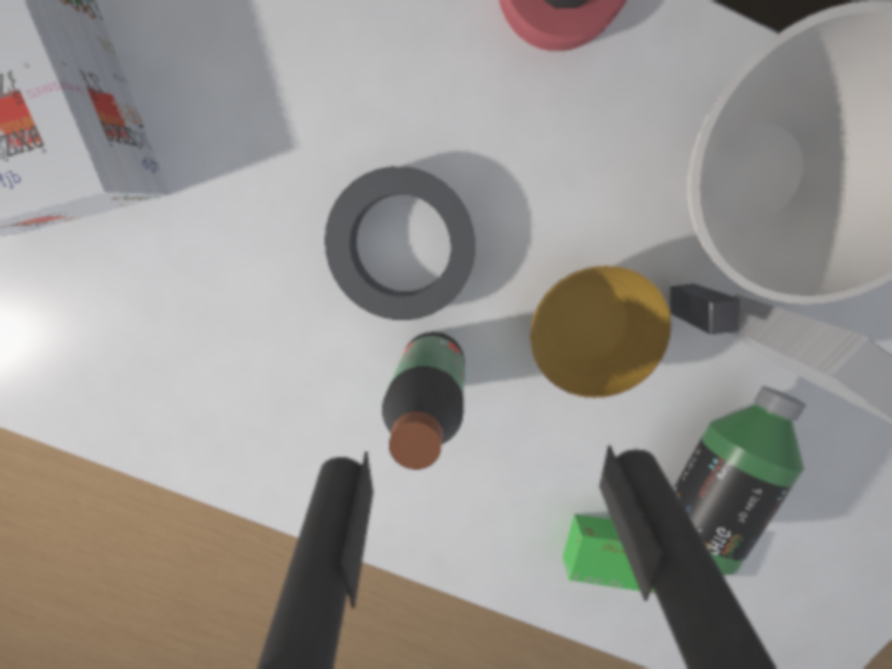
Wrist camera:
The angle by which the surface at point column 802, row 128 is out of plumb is 34 deg.
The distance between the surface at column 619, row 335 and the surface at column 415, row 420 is 0.20 m.
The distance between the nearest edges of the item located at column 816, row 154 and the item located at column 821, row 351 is 0.01 m.
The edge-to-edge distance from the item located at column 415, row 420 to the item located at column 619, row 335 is 0.05 m.
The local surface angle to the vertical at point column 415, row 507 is 90 deg.
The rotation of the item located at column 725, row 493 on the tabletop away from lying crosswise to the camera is 72 deg.
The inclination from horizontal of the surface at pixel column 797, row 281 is 67 deg.
